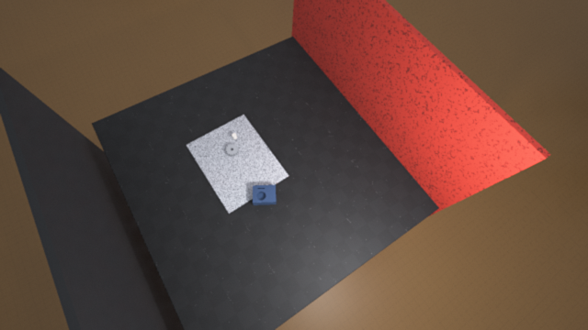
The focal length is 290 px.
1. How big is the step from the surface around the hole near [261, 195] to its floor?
1.5 cm
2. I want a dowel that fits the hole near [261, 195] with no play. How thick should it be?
3.5 cm
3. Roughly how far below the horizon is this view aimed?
66 deg
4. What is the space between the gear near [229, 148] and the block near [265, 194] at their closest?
16.4 cm
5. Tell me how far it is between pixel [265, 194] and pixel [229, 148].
26.0 cm
